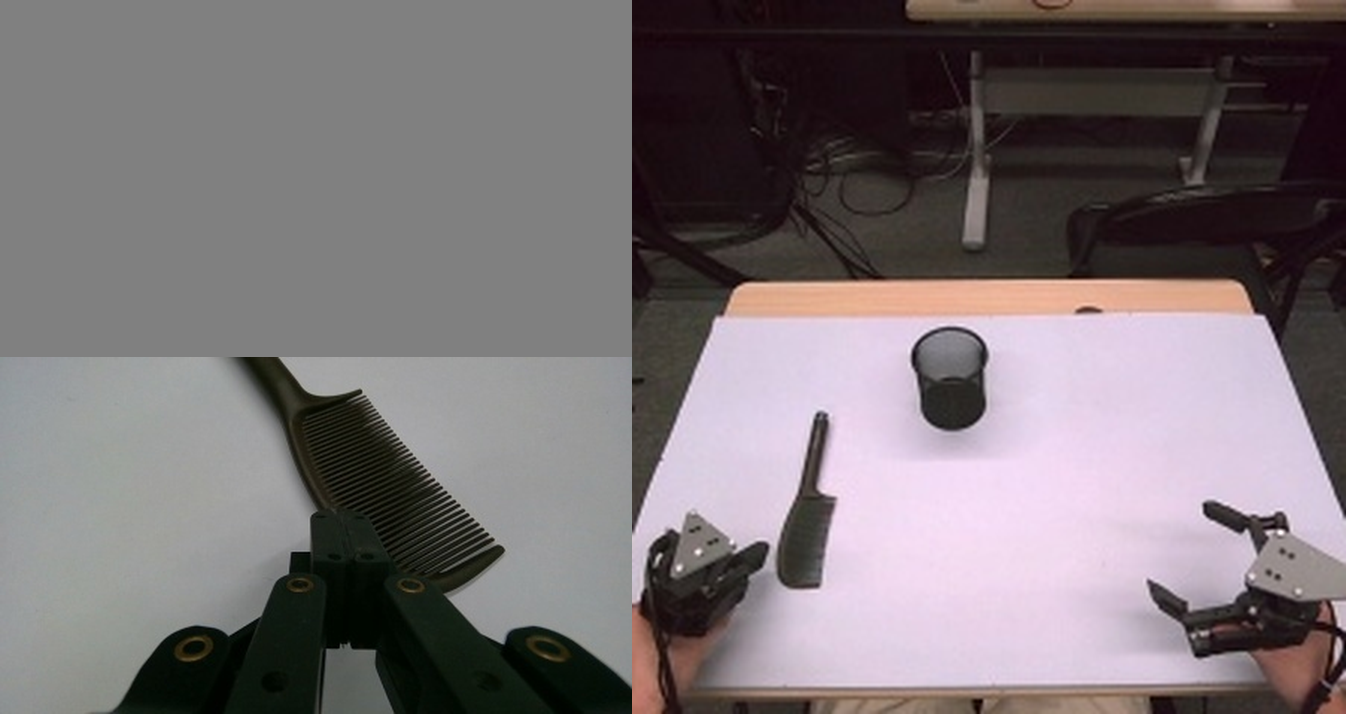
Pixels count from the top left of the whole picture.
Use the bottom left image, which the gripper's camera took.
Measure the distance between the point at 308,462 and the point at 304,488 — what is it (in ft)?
0.042

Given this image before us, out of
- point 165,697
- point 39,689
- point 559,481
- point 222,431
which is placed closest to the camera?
point 165,697

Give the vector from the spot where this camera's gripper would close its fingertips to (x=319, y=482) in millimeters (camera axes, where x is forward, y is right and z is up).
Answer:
(32, -8, 31)

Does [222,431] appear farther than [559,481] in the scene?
Yes

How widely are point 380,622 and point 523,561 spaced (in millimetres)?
83

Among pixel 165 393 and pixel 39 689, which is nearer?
pixel 39 689

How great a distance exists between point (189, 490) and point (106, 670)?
0.083m

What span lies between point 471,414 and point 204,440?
139mm

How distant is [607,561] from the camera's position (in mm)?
123

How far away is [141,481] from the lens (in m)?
0.161

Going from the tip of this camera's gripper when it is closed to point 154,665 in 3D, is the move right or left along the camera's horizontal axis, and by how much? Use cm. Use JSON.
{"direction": "left", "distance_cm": 3.6}

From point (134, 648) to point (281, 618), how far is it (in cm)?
9.2

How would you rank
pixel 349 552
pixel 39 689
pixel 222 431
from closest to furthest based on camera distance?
1. pixel 349 552
2. pixel 39 689
3. pixel 222 431

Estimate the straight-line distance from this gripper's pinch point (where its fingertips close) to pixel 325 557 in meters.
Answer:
0.036

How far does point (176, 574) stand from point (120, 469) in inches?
2.90

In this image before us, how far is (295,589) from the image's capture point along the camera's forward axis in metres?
0.069

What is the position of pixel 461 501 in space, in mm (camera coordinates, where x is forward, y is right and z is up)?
(140, 63, 15)

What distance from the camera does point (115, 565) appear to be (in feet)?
0.458

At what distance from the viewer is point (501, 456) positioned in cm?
15.1

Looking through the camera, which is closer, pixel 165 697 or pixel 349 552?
pixel 165 697

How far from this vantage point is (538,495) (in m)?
0.140

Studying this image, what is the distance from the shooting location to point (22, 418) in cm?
19.2

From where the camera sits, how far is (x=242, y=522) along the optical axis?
0.145 m

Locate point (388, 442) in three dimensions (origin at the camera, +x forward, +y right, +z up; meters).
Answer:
(0.160, 0.036, 0.046)

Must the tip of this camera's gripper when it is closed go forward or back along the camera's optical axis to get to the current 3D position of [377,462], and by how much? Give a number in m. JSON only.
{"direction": "forward", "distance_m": 0.038}

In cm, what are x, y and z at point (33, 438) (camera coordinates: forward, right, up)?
(18.3, -16.1, 5.6)

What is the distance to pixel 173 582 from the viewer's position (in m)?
0.133
